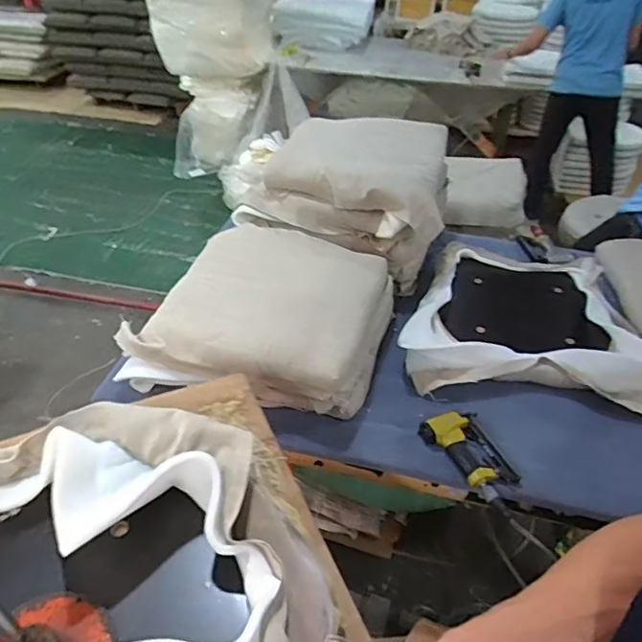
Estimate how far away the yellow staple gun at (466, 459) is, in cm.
114.7
